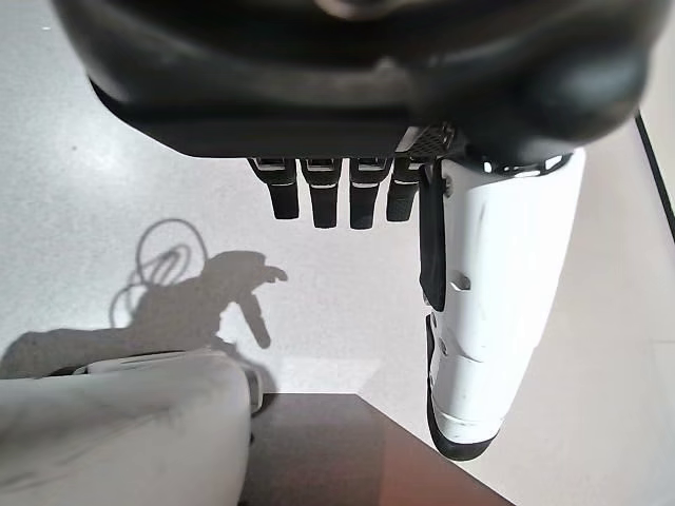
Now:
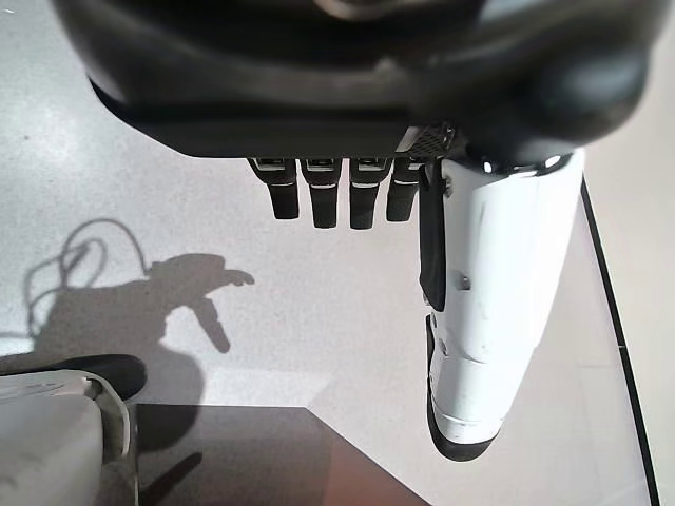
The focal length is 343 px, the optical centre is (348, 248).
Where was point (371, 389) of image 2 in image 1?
[422, 374]
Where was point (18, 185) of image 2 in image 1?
[72, 193]
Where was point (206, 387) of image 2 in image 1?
[258, 375]
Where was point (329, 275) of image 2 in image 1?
[371, 261]
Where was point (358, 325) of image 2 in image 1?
[403, 309]
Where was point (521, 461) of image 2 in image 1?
[589, 445]
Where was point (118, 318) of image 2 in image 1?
[172, 314]
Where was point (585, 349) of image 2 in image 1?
[657, 324]
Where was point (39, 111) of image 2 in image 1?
[84, 122]
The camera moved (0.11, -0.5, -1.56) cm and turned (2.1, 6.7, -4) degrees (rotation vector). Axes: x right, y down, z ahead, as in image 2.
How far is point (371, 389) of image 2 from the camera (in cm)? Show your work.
In image 1: (422, 374)
Lens distortion: small
Corrected for the turn = (422, 374) rotated by (-2.1, -6.7, 4) degrees = (372, 390)
Shift in x = 372 − 371 = 1 px, too small to triangulate
Estimated depth ≈ 70.8 cm
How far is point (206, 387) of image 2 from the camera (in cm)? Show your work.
In image 1: (258, 375)
Lens distortion: small
Corrected for the turn = (258, 375) rotated by (-2.1, -6.7, 4) degrees = (202, 387)
Shift in x = 202 − 206 = -4 px, too small to triangulate
Estimated depth ≈ 54.3 cm
